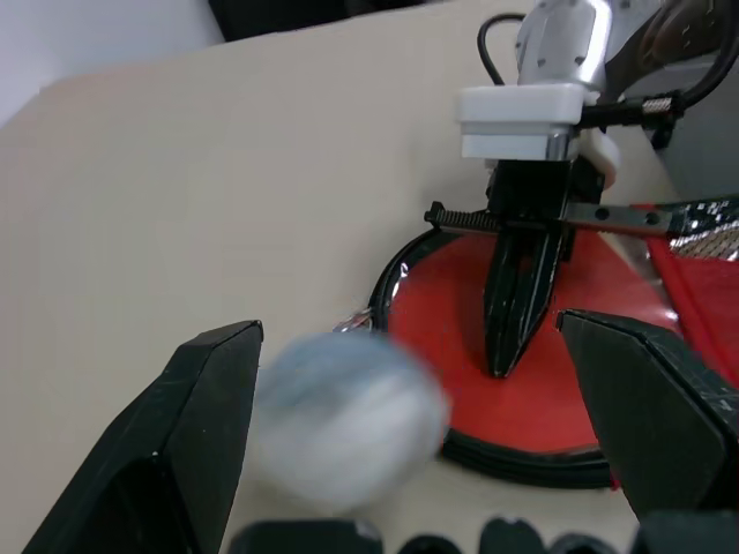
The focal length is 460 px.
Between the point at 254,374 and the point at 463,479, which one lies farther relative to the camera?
the point at 463,479

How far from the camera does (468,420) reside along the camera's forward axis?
0.206 meters

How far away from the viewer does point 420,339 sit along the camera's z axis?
0.239 m

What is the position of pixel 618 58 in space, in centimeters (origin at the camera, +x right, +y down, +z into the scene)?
(12.4, -11.5, 22.4)

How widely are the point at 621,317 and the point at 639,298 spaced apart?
0.559ft

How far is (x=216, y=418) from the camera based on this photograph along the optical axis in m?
0.074

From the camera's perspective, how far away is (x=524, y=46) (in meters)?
0.202

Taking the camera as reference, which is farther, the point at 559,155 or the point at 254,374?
the point at 559,155

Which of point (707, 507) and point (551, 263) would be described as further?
point (551, 263)

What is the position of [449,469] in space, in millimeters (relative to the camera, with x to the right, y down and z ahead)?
(35, 85, 205)

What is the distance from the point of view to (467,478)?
202 mm

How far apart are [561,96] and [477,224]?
8.8 cm

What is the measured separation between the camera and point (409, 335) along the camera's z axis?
0.242 m

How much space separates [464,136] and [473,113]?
10 millimetres

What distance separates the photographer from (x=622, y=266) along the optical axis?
24.7 centimetres

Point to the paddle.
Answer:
(544, 380)

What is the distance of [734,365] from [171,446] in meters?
0.236

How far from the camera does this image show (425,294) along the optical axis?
0.257 metres
